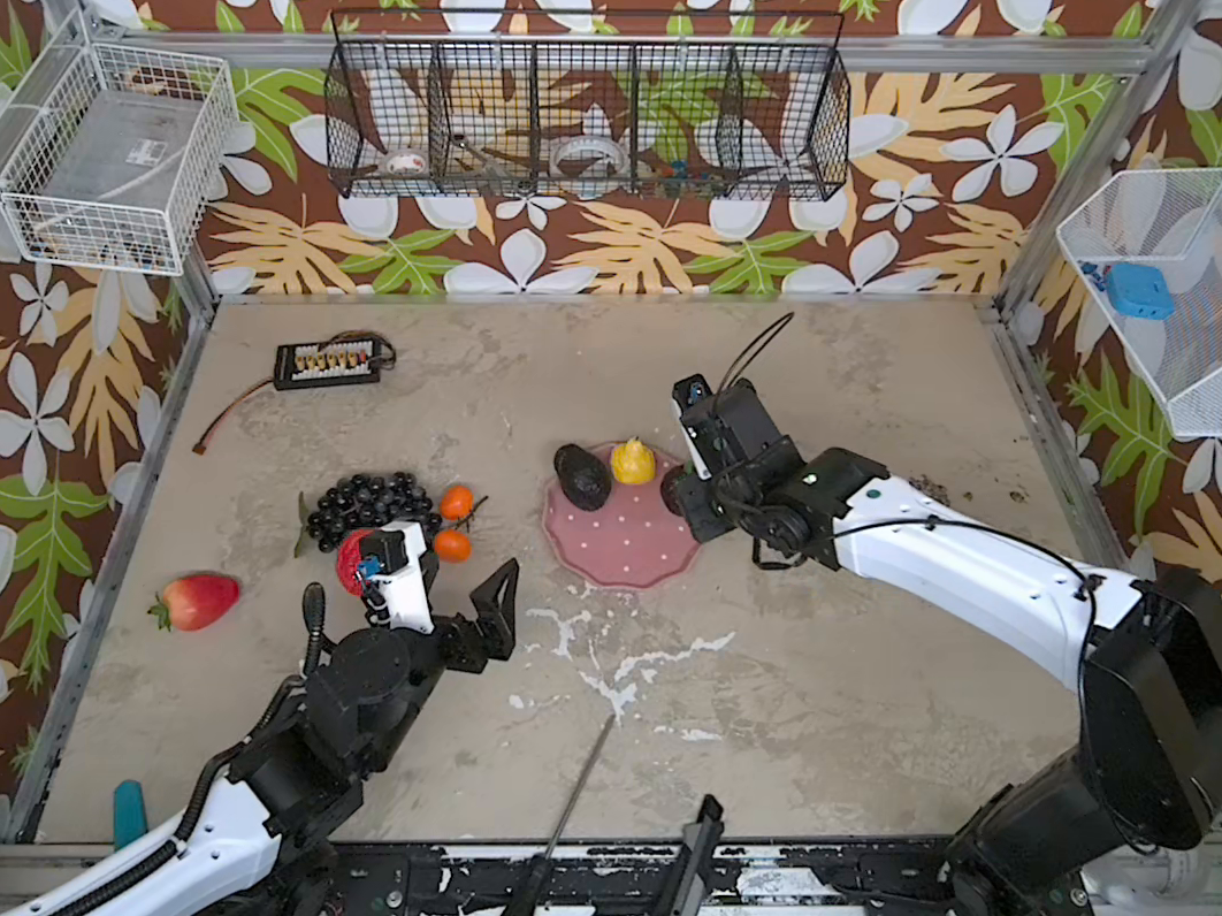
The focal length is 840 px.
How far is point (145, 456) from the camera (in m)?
1.108
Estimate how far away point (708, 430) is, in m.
0.681
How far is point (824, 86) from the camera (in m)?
0.960
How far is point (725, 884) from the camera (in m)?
0.768
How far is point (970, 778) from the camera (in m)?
0.823
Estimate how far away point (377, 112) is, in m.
1.000
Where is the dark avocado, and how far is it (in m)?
(587, 482), 0.964 m
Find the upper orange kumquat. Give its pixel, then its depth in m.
(457, 503), 0.977 m
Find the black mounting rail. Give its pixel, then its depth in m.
(586, 893), 0.764 m
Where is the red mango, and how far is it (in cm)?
(192, 601), 88.7 cm
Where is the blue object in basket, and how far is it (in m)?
(1139, 291), 0.875 m
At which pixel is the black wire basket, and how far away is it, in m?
(467, 105), 0.987 m
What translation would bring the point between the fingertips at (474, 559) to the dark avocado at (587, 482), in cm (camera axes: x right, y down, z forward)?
11.2, -5.4, 16.3
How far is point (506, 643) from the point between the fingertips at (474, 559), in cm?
10.2
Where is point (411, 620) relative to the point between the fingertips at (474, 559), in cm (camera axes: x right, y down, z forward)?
-4.2, 3.0, -9.9
